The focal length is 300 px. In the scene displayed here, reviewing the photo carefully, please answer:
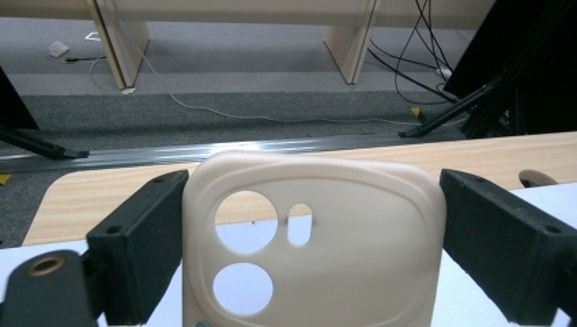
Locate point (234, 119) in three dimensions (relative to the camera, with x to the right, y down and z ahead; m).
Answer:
(-0.248, -0.207, 1.375)

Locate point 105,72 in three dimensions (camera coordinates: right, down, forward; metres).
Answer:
(-0.959, -0.477, 1.539)

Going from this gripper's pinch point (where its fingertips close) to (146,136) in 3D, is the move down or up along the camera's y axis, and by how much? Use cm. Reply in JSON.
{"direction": "up", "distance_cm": 12.1}

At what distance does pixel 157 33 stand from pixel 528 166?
2063mm

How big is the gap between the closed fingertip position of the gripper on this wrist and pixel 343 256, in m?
0.032

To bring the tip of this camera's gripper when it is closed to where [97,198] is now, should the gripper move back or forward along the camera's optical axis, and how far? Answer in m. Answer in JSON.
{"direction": "forward", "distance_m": 0.182}

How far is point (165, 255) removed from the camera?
7.9 centimetres

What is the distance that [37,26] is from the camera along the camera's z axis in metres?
1.791

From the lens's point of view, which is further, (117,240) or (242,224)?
(242,224)

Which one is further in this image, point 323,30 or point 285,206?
point 323,30

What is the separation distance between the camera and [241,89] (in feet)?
5.050

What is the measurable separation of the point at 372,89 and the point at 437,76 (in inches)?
19.46

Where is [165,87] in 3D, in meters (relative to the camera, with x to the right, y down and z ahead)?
(-0.623, -0.385, 1.495)

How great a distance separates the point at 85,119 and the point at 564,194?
156.2cm

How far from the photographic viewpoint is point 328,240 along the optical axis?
0.297 ft

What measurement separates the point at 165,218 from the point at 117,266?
0.058 ft

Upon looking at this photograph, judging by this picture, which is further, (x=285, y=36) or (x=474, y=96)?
(x=285, y=36)

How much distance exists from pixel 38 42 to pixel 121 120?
922 millimetres

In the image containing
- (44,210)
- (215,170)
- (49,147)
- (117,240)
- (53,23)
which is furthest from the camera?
(53,23)

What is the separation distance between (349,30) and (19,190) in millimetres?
1589

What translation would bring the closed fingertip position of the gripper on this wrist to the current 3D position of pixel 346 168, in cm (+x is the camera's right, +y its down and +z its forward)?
(0.8, -0.6, -2.6)

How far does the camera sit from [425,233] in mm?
90

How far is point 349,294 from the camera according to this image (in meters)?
0.093

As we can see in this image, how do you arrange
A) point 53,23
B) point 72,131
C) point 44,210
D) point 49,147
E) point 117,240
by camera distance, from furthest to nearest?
1. point 53,23
2. point 72,131
3. point 49,147
4. point 44,210
5. point 117,240

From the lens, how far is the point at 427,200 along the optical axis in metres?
0.089

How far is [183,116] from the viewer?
4.458ft

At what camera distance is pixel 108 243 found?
62 millimetres
